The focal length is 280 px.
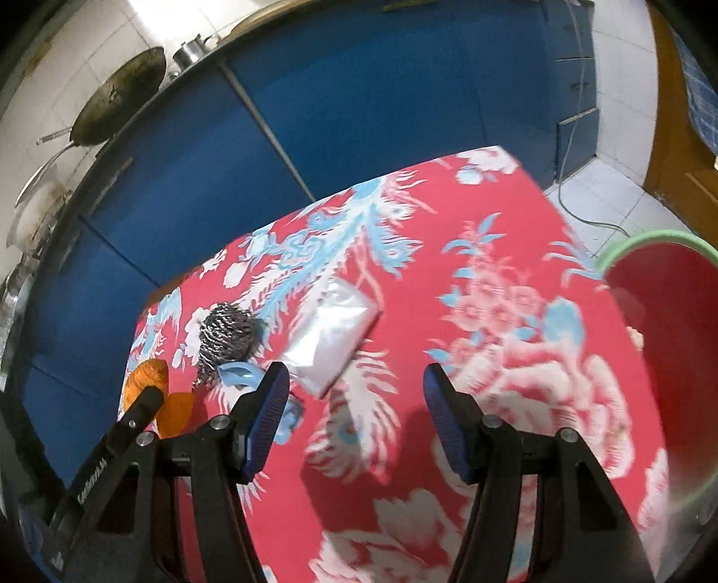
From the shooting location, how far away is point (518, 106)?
0.520 meters

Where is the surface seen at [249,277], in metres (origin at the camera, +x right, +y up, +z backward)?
(-0.112, 0.020, -0.270)

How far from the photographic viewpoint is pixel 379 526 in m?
0.112

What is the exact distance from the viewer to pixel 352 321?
0.558ft

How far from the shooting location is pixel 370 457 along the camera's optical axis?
13.7 cm

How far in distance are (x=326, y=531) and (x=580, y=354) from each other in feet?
0.587

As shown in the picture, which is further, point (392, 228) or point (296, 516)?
point (392, 228)

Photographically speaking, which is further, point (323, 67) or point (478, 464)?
point (323, 67)

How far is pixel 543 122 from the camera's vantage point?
58.3cm

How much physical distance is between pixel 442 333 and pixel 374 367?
0.154 feet

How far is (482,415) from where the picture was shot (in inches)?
3.11

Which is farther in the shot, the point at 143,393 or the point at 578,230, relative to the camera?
the point at 578,230

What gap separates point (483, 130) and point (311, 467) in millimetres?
747

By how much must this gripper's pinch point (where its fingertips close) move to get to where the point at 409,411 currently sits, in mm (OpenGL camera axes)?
(28, -27, -14)

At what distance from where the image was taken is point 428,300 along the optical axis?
0.574ft

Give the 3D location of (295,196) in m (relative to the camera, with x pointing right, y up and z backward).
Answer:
(-0.122, 0.199, -0.508)

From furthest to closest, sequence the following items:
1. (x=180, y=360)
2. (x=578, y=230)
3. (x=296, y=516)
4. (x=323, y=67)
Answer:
(x=578, y=230), (x=323, y=67), (x=180, y=360), (x=296, y=516)

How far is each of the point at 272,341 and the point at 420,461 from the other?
14.4 cm

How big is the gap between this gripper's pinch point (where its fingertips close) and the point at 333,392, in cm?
4.9

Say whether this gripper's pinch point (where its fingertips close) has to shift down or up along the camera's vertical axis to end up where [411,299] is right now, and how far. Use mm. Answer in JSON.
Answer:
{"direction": "up", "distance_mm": 35}

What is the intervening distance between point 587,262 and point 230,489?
8.61 inches

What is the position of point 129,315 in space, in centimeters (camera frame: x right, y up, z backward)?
(-54.2, -4.3, -48.6)

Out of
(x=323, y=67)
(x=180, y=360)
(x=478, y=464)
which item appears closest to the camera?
(x=478, y=464)

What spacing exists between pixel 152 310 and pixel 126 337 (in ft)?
1.074

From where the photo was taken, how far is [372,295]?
196 mm

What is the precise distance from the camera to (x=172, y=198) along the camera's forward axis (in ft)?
1.295

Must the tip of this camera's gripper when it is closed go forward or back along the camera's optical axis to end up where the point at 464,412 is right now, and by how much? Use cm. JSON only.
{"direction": "back", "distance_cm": 4.8}
